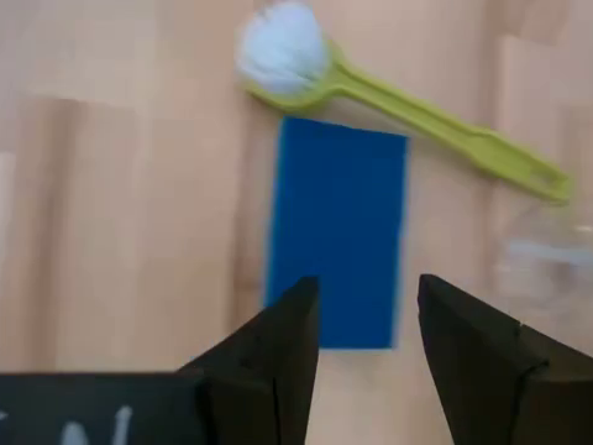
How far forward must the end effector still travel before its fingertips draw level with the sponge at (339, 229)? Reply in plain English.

Depth-wise, along the approach, the sponge at (339, 229) lies in front of the fingers by 78 millimetres.

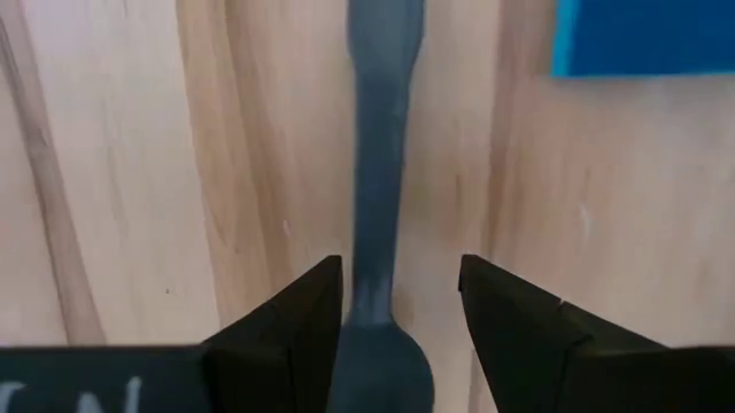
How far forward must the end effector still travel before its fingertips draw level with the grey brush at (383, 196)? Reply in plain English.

Depth-wise, along the approach, the grey brush at (383, 196) lies in front of the fingers by 17 millimetres.

